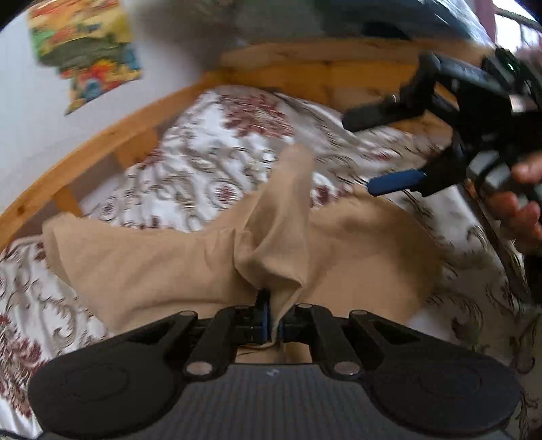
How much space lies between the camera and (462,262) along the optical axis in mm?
241

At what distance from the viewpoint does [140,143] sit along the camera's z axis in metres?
0.527

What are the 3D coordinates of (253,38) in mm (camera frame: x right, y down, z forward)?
(-51, -471, 466)

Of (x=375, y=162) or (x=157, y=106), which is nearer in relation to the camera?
(x=375, y=162)

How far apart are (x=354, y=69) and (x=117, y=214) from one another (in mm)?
559

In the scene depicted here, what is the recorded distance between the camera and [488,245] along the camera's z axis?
0.231 meters

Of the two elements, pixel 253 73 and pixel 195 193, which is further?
pixel 253 73

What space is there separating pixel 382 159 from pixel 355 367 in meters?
0.389

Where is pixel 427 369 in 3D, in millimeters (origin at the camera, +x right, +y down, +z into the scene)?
(42, 37, 52)

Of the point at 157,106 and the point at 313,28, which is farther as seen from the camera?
the point at 157,106

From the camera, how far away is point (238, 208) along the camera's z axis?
1.277ft

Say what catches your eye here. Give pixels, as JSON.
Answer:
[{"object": "tan garment", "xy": [190, 271]}]

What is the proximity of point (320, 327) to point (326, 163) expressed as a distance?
0.385 metres

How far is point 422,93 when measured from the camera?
11.8 centimetres

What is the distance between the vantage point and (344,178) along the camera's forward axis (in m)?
0.369

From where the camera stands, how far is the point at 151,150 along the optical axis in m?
0.557

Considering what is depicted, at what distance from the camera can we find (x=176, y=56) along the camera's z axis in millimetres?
550

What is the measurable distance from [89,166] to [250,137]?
0.379 m
